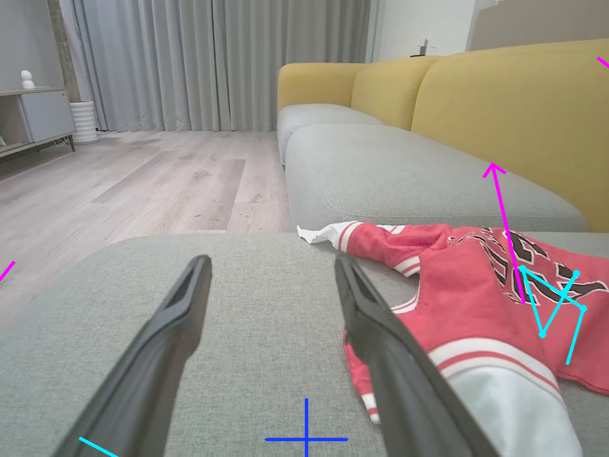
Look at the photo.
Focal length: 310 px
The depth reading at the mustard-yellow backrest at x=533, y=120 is 0.87 m.
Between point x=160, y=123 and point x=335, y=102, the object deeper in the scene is point x=160, y=123.
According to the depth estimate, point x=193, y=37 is 3.08 m from the camera.
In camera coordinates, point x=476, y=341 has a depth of 0.18 m.
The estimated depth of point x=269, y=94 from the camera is 3.41 m.
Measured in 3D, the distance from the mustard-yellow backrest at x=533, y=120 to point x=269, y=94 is 2.96 m.
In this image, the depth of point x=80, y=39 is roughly 2.91 m.
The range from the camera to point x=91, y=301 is 0.28 m.
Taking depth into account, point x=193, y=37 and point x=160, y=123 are 0.94 m apart.
